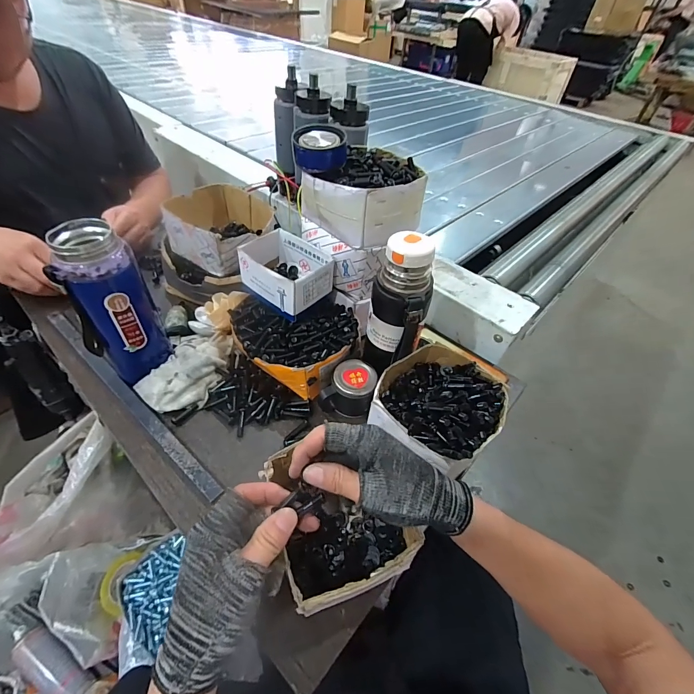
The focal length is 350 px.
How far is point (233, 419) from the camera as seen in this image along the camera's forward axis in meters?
0.47

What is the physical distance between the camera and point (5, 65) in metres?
0.61

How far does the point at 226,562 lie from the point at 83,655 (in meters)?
0.77

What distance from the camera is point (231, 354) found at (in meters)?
0.54

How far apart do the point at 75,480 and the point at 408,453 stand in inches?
22.59

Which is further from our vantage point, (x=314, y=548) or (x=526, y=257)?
(x=526, y=257)

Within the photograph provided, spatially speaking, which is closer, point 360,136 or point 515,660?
point 515,660

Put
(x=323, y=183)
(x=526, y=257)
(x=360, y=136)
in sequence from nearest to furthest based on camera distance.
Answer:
(x=323, y=183) → (x=360, y=136) → (x=526, y=257)

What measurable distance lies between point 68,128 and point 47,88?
2.80 inches

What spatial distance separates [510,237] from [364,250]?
1.818ft

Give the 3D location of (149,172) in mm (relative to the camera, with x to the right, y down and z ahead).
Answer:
(-508, -450, 893)

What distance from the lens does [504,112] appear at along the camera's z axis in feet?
5.24

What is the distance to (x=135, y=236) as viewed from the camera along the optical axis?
696 millimetres

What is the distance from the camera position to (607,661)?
0.983 ft

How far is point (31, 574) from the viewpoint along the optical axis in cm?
80.7

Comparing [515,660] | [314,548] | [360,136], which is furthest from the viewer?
[360,136]

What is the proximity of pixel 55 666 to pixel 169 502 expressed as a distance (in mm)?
676

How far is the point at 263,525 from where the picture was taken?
0.28 meters

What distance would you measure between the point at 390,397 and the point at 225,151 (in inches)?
35.92

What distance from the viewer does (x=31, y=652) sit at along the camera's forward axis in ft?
2.30

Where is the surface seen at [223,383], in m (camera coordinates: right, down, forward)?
(-0.179, 0.053, 0.506)

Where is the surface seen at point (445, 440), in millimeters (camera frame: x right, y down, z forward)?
(112, 106, 395)
